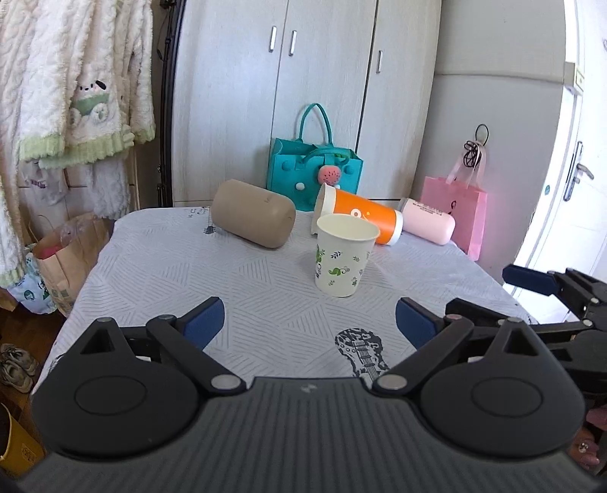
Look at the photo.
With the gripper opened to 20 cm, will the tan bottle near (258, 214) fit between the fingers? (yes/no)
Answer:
yes
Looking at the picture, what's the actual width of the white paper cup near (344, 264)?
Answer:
Around 6 cm, I'd say.
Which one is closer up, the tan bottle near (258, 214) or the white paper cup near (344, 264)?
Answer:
The white paper cup is closest.
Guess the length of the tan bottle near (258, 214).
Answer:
It measures roughly 12 cm.
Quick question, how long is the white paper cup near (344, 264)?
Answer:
Looks like 10 cm.
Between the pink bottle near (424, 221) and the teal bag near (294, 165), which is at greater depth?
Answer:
My answer is the teal bag.
